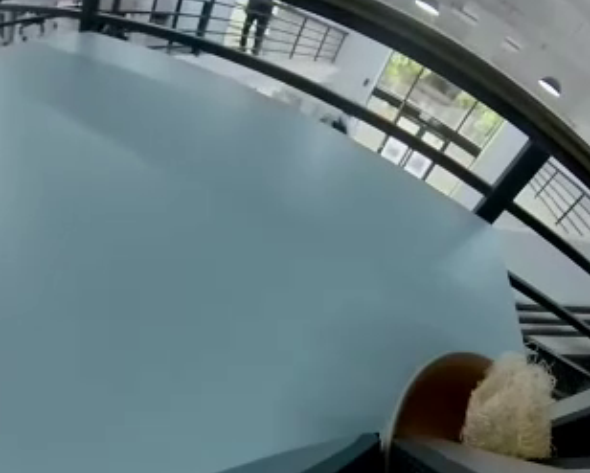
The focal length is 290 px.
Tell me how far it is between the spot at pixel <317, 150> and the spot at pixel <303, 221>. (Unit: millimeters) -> Approximately 206 mm
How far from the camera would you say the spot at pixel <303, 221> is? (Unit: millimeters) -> Approximately 320 mm
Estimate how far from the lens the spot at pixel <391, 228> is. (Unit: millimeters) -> Approximately 370 mm
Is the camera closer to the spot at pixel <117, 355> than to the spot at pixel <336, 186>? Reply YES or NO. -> YES
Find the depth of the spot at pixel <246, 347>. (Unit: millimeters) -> Approximately 191 mm
